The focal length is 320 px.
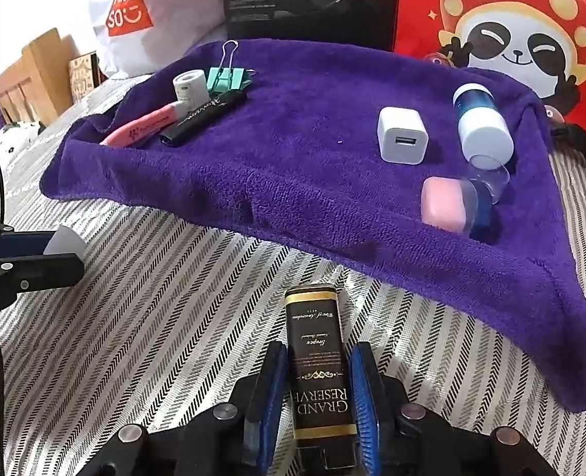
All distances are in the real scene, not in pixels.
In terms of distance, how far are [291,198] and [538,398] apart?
0.466 feet

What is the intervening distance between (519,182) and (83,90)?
0.93 metres

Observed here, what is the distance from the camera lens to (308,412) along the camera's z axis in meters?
0.10

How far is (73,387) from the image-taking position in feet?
0.38

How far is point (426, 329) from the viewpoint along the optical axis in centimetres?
12.2

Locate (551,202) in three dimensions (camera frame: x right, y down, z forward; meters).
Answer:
(0.130, -0.022, 0.120)

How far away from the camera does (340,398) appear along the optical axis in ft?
0.34

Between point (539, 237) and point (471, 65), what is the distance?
0.641ft

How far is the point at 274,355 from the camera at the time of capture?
0.10 metres

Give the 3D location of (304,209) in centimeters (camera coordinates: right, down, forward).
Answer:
(0.5, -1.2, 12.8)

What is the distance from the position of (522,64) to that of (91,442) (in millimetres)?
396

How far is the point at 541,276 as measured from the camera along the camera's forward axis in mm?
92

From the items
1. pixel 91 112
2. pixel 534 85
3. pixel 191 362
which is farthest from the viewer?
pixel 91 112

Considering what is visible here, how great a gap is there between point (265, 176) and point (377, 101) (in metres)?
0.16

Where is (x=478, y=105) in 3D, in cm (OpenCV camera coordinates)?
(12.4, -9.5, 17.5)

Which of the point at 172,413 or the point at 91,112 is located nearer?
the point at 172,413

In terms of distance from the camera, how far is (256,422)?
70mm

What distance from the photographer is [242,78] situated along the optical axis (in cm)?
26.0

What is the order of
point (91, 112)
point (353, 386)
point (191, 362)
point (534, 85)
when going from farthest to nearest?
1. point (91, 112)
2. point (534, 85)
3. point (191, 362)
4. point (353, 386)

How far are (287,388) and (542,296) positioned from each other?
0.11m

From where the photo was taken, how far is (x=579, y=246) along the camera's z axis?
0.14 m

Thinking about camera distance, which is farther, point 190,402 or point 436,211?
point 436,211
